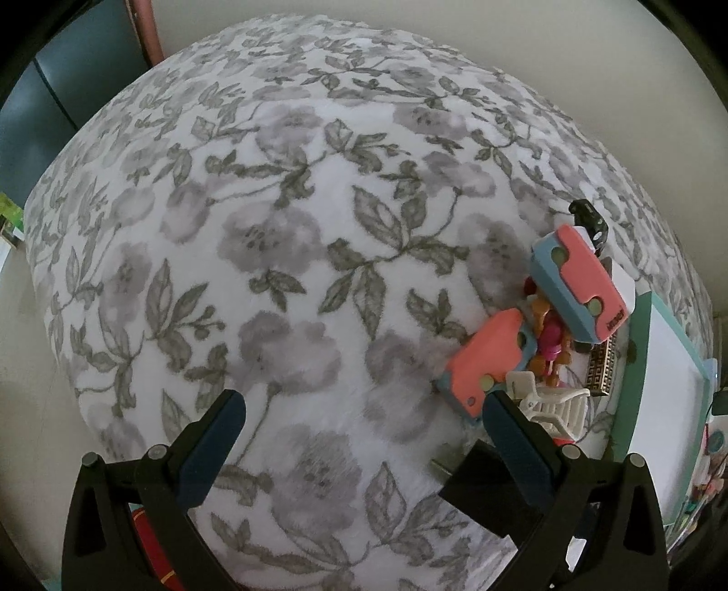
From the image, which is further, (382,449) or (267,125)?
(267,125)

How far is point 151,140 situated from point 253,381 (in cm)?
31.8

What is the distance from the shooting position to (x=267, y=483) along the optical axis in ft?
0.502

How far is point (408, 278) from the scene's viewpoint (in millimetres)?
195

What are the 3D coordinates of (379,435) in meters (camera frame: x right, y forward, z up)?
(0.011, 0.168, -0.079)

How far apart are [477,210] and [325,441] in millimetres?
215

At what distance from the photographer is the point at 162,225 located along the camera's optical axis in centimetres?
19.2

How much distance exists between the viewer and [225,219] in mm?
197

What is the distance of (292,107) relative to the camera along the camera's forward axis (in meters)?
0.230

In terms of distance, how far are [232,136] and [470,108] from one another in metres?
0.269

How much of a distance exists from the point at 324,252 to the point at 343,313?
47 millimetres

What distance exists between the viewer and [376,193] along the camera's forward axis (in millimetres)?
209

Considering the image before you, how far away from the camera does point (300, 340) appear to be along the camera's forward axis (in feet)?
0.587

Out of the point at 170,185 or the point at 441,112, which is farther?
the point at 441,112

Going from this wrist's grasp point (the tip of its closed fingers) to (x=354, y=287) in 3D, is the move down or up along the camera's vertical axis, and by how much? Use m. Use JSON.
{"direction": "up", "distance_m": 0.052}

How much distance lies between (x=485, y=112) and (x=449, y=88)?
5.7 cm

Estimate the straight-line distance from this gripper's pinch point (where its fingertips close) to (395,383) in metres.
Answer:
0.053

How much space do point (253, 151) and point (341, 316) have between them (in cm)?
17.8

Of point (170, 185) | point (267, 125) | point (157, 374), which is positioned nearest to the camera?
point (157, 374)

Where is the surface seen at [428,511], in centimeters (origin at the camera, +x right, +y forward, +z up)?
(4.6, 15.6, -13.9)

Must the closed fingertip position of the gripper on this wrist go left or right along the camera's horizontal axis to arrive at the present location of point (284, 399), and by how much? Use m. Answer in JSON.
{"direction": "left", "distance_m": 0.050}

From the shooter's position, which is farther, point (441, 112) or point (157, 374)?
point (441, 112)

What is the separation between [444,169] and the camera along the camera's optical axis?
22.0cm

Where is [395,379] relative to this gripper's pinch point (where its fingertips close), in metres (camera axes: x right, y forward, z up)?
(0.022, 0.048, -0.009)

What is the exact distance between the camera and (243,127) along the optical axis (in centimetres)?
22.3

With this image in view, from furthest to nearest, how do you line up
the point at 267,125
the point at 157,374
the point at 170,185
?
the point at 267,125, the point at 170,185, the point at 157,374

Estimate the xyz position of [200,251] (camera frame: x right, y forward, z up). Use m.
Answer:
(-0.127, 0.190, 0.048)
